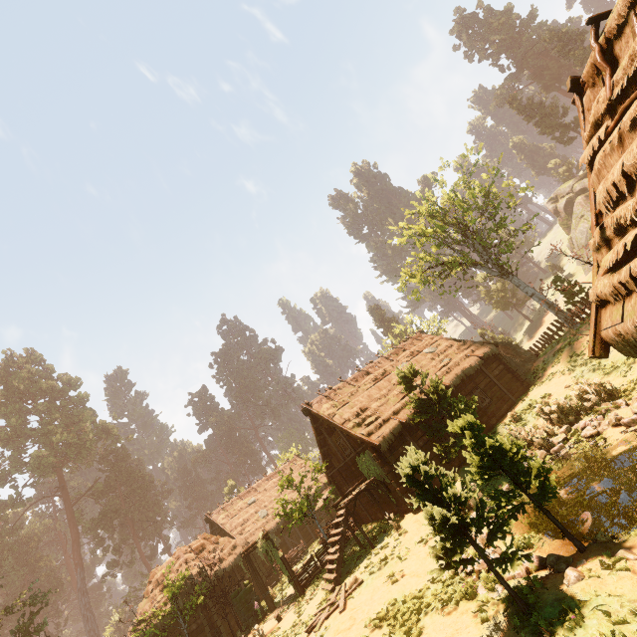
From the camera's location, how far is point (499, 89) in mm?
66688

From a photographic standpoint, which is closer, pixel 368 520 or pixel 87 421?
pixel 368 520

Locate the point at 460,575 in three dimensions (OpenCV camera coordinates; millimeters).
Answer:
(4029, 7308, 9047)

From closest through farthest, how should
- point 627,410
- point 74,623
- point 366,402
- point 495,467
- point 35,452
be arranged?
point 495,467 < point 627,410 < point 366,402 < point 35,452 < point 74,623

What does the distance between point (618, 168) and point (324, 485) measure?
35724mm

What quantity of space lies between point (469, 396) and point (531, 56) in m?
75.7

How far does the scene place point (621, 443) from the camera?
10.7m

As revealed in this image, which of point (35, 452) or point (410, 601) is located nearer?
point (410, 601)

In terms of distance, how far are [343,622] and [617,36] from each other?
55.4ft

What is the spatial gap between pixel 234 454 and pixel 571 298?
6427 centimetres

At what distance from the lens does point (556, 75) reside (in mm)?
59000

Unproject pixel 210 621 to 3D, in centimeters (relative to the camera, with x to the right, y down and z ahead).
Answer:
(-683, 1918, 2016)

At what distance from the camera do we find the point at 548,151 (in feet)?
240

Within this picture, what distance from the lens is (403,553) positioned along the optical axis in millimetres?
12516

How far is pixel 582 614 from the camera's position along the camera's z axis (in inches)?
222

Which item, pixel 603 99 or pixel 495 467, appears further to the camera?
pixel 495 467

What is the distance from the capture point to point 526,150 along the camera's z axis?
252 ft

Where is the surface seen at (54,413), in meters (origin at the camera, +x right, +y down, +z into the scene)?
(-45.24, 16.27, 54.53)

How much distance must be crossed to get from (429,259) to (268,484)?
28832mm

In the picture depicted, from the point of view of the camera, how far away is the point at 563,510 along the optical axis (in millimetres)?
10133

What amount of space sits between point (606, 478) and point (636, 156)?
33.1 ft

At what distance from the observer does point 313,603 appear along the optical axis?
13.9 m

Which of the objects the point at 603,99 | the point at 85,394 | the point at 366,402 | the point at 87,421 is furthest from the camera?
the point at 85,394
